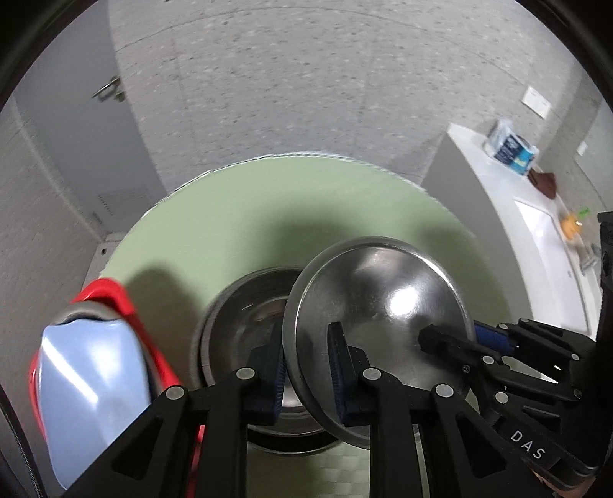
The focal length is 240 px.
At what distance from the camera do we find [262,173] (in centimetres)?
34.8

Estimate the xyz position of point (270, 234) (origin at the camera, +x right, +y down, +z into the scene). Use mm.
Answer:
(-45, -41, 315)

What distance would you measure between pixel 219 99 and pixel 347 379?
2.814ft

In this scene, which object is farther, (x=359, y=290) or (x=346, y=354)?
(x=359, y=290)

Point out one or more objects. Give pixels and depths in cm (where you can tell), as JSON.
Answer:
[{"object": "red rack", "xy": [115, 299]}, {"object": "pale blue plate", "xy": [92, 391]}, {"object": "steel bowl", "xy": [379, 303], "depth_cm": 16.3}, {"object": "white counter", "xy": [510, 199]}, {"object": "blue packet", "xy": [510, 148]}, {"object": "round green table", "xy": [268, 207], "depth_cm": 32.8}]

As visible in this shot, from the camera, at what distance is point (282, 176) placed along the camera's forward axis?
0.35 meters

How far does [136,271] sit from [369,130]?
0.82 m

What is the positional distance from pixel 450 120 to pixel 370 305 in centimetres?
90.9

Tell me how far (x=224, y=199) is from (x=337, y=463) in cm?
34.8

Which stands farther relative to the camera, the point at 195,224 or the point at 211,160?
the point at 211,160

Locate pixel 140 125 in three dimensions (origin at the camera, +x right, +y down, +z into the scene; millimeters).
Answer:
(-629, -539, 653)

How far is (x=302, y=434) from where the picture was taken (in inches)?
7.13

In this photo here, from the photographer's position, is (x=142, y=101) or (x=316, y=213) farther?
(x=142, y=101)

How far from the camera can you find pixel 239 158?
2.797 ft

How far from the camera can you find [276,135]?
771 millimetres

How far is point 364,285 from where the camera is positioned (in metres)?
0.16

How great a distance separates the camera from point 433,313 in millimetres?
154

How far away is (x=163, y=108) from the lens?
61.8cm
